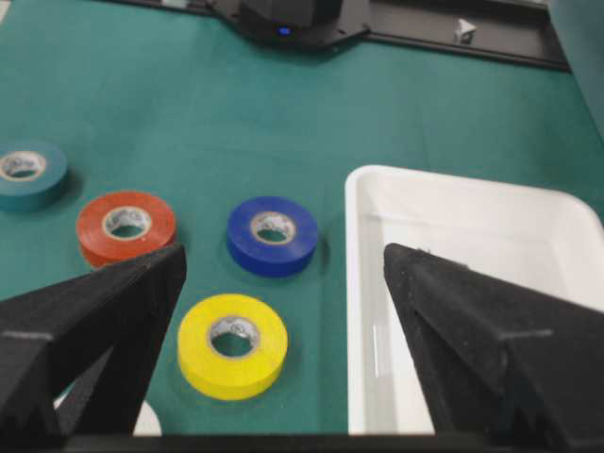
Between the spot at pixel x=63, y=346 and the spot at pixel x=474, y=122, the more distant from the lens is the spot at pixel x=474, y=122.
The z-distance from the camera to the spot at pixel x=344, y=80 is 68 centimetres.
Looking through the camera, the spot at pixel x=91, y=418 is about 12 centimetres away.
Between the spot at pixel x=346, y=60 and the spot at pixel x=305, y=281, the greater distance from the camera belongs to the spot at pixel x=346, y=60.
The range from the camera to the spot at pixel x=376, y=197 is 52 centimetres.
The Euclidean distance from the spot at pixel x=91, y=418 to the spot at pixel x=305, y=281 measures 36 centimetres.
